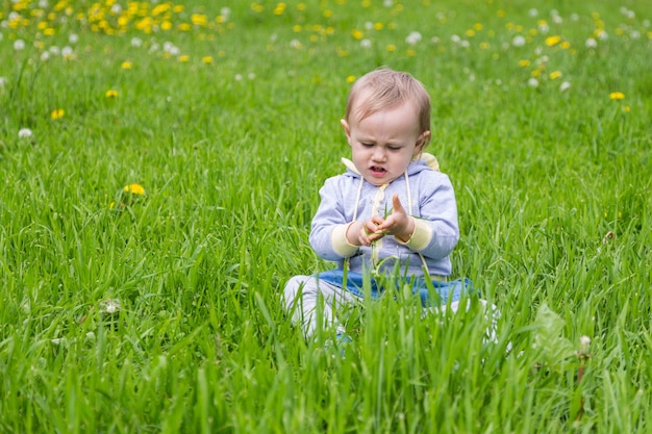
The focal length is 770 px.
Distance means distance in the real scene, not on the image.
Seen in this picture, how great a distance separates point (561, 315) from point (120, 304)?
125 centimetres

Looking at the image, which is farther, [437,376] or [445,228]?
[445,228]

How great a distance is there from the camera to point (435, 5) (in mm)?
11180

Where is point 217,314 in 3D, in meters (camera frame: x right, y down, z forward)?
(-0.31, 0.28, 2.17)

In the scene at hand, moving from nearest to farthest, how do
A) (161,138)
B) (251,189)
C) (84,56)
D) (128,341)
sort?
(128,341) → (251,189) → (161,138) → (84,56)

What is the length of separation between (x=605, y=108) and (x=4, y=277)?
3.61m

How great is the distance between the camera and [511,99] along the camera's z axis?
507 cm

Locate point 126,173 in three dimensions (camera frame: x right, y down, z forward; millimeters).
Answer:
(-890, -195, 3414)

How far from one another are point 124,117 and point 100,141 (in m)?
0.44

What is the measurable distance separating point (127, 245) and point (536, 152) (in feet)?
7.32

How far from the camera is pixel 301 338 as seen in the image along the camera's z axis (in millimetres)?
1942

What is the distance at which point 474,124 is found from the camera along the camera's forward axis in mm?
4496

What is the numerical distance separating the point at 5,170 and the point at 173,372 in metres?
2.06

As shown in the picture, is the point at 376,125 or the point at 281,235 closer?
the point at 376,125

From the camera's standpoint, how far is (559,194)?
324 centimetres

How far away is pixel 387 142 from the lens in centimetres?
233

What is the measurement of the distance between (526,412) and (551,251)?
108 cm

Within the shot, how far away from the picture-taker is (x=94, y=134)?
4.20 meters

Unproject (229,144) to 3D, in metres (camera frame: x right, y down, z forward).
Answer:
(-0.52, -0.39, 4.12)

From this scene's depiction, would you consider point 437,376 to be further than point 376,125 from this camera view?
No

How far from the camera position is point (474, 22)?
955cm

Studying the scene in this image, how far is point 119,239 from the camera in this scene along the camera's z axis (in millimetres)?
2717

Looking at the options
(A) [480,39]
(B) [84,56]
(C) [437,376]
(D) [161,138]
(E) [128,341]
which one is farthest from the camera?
(A) [480,39]
